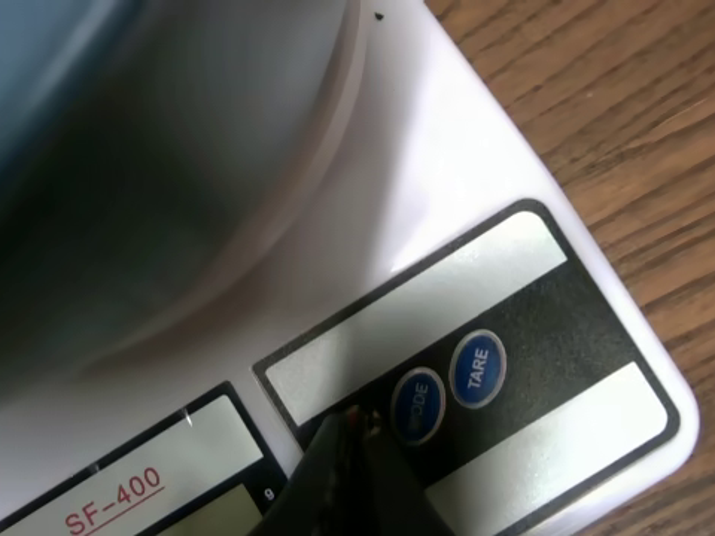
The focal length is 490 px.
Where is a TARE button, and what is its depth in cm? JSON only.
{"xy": [475, 371], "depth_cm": 9.7}
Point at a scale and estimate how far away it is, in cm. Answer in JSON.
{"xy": [434, 307], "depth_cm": 9.8}
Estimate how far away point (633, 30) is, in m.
0.123
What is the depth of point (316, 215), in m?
0.101
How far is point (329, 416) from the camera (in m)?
0.092
